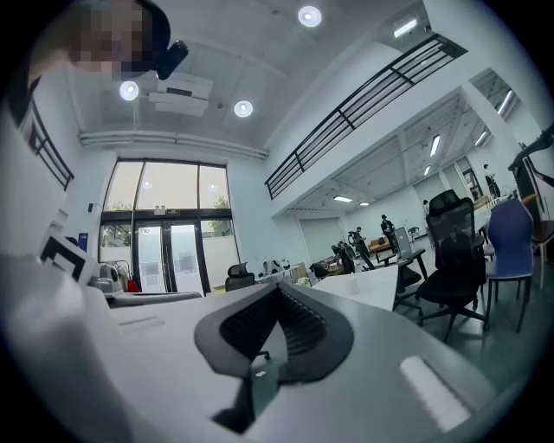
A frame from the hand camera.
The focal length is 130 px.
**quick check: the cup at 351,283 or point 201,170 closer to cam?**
The cup at 351,283.

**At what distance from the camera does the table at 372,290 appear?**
0.64 meters.

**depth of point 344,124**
2.15 meters.

